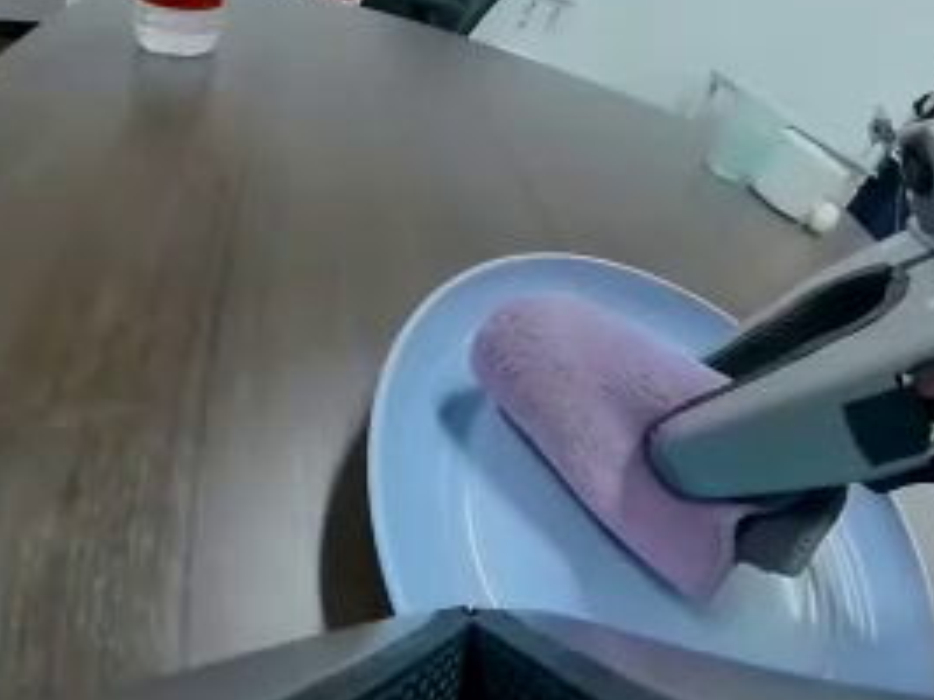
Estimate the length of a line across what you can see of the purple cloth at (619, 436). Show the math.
Actual span ≈ 5.6 cm
Opposite edges: (570, 485), (694, 362)
Span in the image = sqrt((694 - 570)^2 + (485 - 362)^2) = 175 px
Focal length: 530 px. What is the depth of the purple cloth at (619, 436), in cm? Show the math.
Depth = focal length * actual span / span in the image = 530 * 5.6 / 175 = 17.0 cm
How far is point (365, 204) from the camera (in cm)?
28.1
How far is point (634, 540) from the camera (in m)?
0.158
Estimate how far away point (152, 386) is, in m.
0.164
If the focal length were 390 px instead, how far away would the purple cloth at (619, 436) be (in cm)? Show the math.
Depth = focal length * actual span / span in the image = 390 * 5.6 / 175 = 12.5 cm
